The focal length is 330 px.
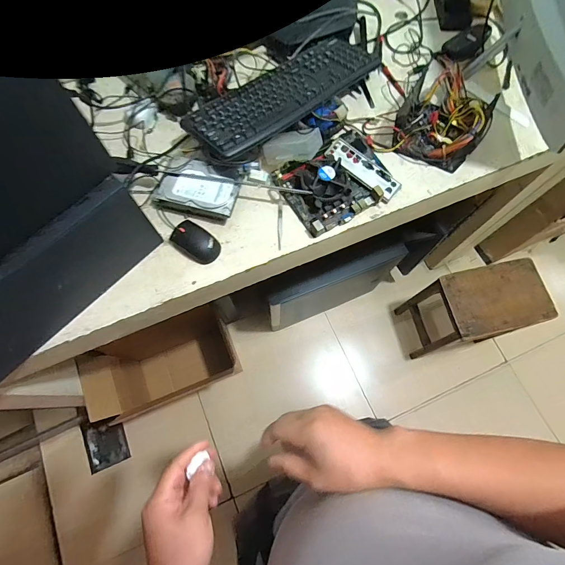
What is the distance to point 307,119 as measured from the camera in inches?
25.21

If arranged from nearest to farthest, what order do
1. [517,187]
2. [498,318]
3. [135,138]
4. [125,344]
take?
[135,138] → [517,187] → [498,318] → [125,344]

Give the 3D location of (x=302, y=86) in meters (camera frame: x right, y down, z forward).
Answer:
(0.040, -0.383, 0.653)

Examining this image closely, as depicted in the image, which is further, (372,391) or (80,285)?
(372,391)

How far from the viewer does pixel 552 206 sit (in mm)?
1089

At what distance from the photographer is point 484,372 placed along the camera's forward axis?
136.5cm

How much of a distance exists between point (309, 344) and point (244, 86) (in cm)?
101.7

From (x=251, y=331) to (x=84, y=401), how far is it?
626mm

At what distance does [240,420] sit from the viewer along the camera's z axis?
129.5 cm

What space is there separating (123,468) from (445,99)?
4.904 ft

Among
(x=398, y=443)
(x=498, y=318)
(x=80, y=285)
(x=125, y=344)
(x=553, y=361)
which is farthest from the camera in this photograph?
(x=553, y=361)

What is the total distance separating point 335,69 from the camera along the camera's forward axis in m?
0.68

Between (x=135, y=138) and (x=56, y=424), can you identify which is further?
(x=56, y=424)

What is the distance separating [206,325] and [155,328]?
0.614 feet

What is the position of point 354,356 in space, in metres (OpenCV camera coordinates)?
(0.295, 0.302, 1.371)

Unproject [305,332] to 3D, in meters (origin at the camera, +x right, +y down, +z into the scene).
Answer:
(0.099, 0.213, 1.419)

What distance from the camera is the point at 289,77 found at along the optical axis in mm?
666

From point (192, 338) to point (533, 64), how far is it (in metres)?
1.23

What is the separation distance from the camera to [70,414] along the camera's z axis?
124.9 cm

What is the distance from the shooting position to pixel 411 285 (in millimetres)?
1479

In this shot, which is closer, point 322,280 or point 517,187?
point 517,187

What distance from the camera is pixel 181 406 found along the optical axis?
129.1 centimetres

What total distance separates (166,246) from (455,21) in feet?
2.70
